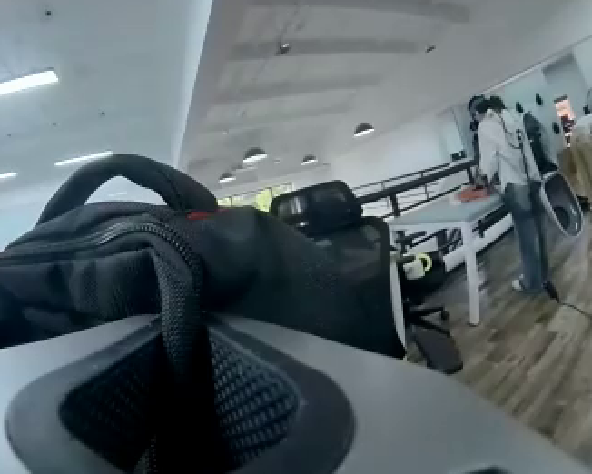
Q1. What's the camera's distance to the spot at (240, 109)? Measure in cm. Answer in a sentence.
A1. From where the picture was taken, the spot at (240, 109) is about 557.8 cm away.

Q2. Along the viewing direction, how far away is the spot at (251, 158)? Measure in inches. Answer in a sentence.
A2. In camera coordinates, the spot at (251, 158) has a depth of 219.0 in.

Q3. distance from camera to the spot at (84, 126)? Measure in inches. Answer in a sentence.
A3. The range from the camera to the spot at (84, 126) is 160.2 in.

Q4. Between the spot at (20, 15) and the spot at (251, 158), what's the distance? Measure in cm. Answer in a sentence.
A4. The distance separating the spot at (20, 15) and the spot at (251, 158) is roughly 471.3 cm.

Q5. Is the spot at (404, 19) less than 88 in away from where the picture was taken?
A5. no

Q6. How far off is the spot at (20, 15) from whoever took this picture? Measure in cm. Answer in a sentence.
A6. Relative to the camera, the spot at (20, 15) sits at a depth of 121.5 cm.

